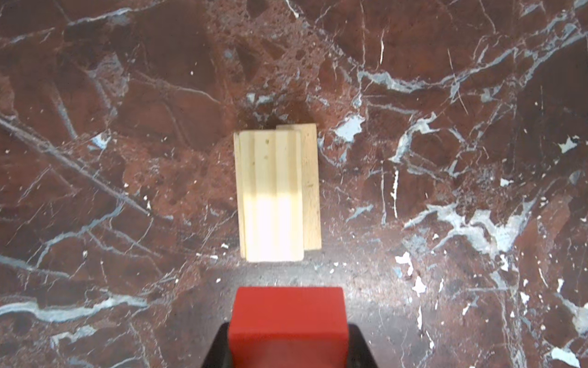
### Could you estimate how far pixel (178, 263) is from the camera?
23.6 cm

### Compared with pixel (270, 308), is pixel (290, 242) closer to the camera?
no

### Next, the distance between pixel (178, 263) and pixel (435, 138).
20.4 cm

